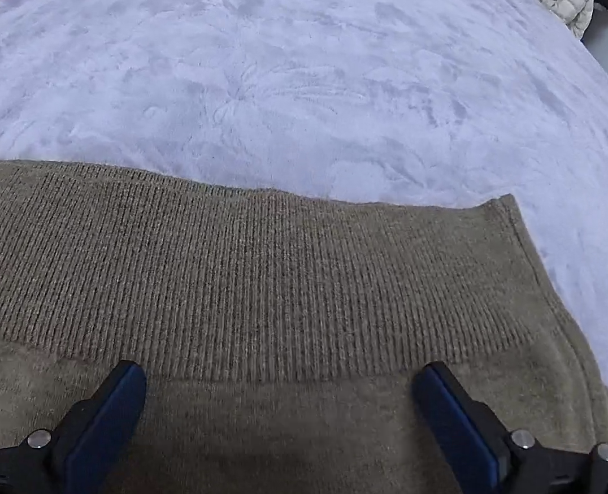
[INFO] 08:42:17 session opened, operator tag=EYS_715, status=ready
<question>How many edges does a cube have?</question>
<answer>Twelve edges</answer>
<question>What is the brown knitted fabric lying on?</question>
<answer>A pale lilac blanket</answer>
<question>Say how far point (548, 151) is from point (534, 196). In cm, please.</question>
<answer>roughly 6.2 cm</answer>
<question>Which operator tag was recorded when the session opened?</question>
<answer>The operator tag was EYS_715.</answer>
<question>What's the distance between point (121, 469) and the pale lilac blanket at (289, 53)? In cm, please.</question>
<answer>roughly 21.9 cm</answer>
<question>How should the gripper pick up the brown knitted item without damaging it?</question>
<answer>Pinch a fold of the fabric gently and lift slowly so the knit doesn't snag or stretch.</answer>
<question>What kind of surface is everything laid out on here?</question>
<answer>It is a soft, plush-looking surface in a pale lilac colour.</answer>
